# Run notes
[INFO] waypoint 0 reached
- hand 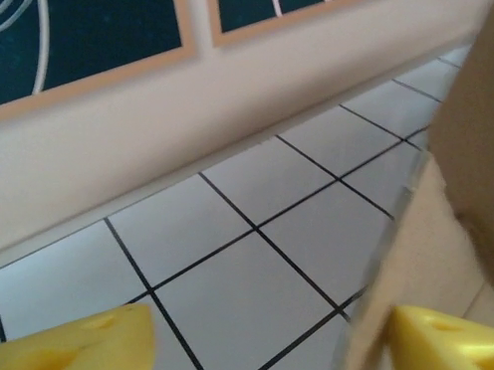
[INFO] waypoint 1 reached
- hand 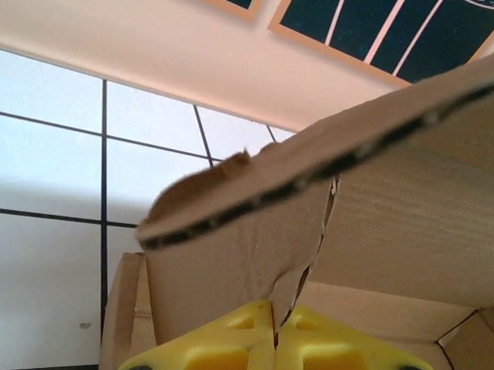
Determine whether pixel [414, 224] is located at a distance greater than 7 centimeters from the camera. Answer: yes
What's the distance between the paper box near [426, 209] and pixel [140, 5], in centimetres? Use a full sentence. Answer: Taking depth into account, the paper box near [426, 209] and pixel [140, 5] are 37.2 centimeters apart.
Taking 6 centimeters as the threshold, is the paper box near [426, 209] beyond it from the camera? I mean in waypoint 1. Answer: yes
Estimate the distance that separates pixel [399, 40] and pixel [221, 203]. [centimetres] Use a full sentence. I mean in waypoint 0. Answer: Pixel [399, 40] and pixel [221, 203] sit about 37.8 centimeters from each other.
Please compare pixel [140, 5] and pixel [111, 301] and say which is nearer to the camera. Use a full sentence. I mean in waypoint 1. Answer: Of pixel [140, 5] and pixel [111, 301], the lower depth value goes to pixel [111, 301].
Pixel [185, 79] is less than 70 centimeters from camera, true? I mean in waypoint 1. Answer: yes
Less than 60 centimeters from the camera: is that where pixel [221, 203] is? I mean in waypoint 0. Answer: yes
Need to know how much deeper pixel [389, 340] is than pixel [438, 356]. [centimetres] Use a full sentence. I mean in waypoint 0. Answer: The depth of pixel [389, 340] exceeds that of pixel [438, 356] by 2.7 centimeters.
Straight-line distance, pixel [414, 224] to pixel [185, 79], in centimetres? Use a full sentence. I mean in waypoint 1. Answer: The straight-line distance between pixel [414, 224] and pixel [185, 79] is 37.6 centimeters.
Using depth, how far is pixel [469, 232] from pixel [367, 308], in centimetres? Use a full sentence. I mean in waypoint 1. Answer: Measured point to point, pixel [469, 232] and pixel [367, 308] are 12.1 centimeters apart.
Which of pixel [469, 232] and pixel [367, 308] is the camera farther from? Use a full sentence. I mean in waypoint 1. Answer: Comparing pixel [469, 232] with pixel [367, 308], the object at greater depth is pixel [367, 308].
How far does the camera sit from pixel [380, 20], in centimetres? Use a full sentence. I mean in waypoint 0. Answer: The distance between the camera and pixel [380, 20] comes out to 50.7 centimeters.
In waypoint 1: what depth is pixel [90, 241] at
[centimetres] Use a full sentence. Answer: The image puts pixel [90, 241] at a depth of 25.8 centimeters.
